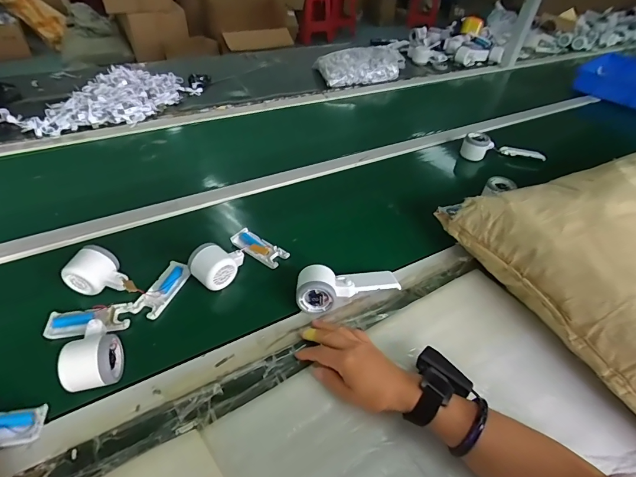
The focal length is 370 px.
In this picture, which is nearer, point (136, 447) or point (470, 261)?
point (136, 447)

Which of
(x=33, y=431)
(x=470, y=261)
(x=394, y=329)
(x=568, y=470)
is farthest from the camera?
(x=470, y=261)

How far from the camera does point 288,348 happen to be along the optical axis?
0.50 metres

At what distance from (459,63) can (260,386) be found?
1.39 meters

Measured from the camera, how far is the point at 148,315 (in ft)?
1.71

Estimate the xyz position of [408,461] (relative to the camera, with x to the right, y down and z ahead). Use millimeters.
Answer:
(103, 253, 415)

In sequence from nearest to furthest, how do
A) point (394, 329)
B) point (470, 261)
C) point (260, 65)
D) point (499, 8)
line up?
point (394, 329) < point (470, 261) < point (260, 65) < point (499, 8)

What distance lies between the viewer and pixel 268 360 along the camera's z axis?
0.49m

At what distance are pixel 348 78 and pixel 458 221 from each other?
74.2 centimetres

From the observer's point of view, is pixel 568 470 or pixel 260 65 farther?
pixel 260 65

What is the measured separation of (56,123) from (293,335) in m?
0.78

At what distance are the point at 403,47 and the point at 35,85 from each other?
4.000ft

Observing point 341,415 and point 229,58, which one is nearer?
point 341,415

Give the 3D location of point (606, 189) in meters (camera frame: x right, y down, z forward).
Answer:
(0.445, -0.076, 0.566)

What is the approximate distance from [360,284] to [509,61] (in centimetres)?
127.4

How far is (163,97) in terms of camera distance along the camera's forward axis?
38.83 inches

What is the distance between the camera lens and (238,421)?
0.42 metres

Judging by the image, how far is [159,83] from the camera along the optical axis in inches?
40.10

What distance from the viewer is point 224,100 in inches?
41.20

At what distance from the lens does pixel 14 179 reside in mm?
716

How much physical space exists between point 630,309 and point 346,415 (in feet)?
1.23

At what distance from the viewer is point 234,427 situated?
1.376 ft

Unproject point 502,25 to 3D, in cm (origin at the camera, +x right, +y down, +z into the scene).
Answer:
(81.1, -93.4, 160.9)
